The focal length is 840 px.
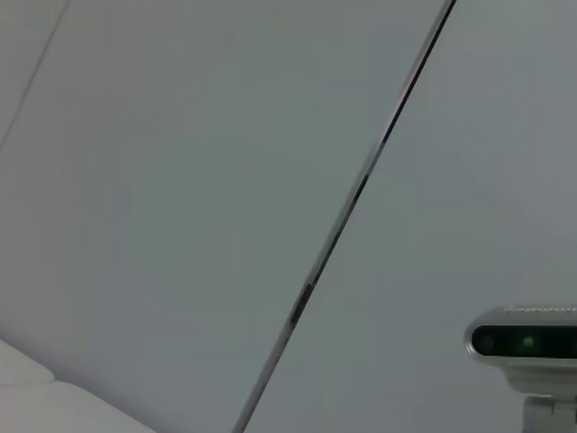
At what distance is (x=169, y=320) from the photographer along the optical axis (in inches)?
32.69

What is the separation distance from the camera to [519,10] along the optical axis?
0.781 meters

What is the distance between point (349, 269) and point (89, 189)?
286mm

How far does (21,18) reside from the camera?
90.6cm

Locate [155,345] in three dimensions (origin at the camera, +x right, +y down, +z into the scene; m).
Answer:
(-0.133, 0.130, 0.831)

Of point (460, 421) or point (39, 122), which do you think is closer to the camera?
point (460, 421)

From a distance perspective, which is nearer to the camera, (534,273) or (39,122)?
(534,273)

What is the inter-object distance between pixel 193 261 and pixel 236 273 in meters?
0.046

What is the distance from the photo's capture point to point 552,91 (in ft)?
2.520

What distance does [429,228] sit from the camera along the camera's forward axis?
780 mm

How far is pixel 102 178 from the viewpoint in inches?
34.06

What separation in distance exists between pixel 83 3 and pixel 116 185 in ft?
0.652

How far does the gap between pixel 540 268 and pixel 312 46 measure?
0.295m

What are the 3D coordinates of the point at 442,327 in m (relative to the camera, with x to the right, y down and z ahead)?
(0.138, 0.101, 0.769)

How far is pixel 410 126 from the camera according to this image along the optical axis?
794 millimetres

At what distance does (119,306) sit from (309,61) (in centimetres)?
30.9

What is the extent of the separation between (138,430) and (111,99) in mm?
340

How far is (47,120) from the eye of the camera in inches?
34.95

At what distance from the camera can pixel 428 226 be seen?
781mm

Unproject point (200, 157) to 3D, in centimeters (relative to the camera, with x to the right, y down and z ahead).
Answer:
(-8.8, -5.9, 84.0)
